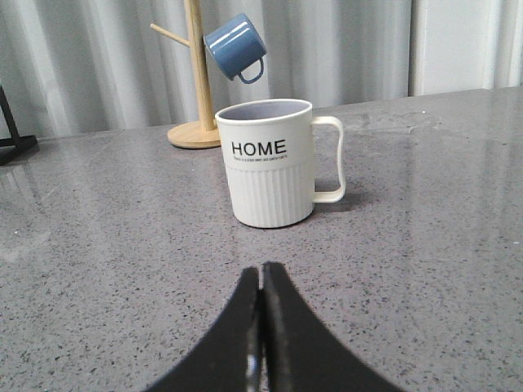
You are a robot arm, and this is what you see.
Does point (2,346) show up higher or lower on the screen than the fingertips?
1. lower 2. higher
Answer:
1
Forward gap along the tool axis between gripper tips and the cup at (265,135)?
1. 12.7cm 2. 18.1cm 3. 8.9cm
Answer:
2
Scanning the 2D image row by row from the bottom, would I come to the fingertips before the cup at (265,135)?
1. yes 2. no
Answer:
1
